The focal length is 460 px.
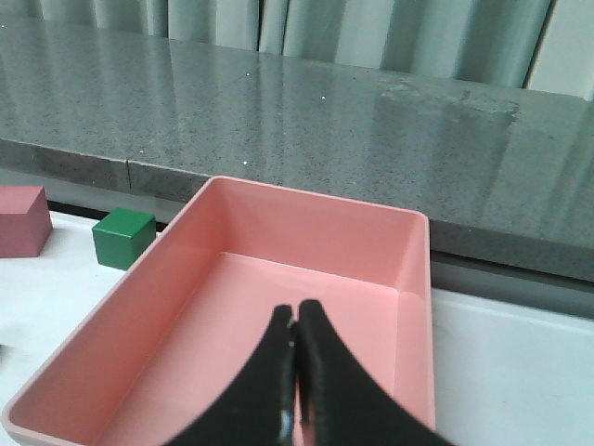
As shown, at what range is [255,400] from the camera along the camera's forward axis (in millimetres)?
72

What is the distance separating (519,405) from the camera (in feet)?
1.342

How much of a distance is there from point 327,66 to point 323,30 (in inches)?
4.13

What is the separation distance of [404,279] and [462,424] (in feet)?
0.504

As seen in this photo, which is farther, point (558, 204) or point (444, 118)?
point (444, 118)

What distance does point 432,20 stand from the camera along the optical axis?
1.030 metres

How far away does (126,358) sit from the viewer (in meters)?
0.371

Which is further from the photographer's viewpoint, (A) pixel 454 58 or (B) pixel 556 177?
(A) pixel 454 58

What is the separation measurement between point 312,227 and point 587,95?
0.823 metres

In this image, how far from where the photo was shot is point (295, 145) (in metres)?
0.630

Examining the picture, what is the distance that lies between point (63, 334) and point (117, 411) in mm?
114

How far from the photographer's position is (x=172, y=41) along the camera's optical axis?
1086 mm

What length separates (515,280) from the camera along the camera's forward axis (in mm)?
515

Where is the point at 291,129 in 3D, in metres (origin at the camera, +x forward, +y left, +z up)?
(0.677, 0.003, 0.122)

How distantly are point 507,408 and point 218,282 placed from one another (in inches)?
11.97

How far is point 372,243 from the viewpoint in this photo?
19.80 inches

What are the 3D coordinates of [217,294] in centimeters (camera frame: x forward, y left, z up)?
(48.9, 8.2, -8.7)

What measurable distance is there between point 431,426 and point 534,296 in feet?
1.020

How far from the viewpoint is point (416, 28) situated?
3.440 ft

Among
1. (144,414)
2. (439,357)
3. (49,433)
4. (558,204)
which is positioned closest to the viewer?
(49,433)

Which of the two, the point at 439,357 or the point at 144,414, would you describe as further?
the point at 439,357

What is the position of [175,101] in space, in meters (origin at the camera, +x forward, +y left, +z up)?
(0.731, 0.188, 0.176)

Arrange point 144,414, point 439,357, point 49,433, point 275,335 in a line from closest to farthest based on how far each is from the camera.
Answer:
point 275,335 → point 49,433 → point 144,414 → point 439,357
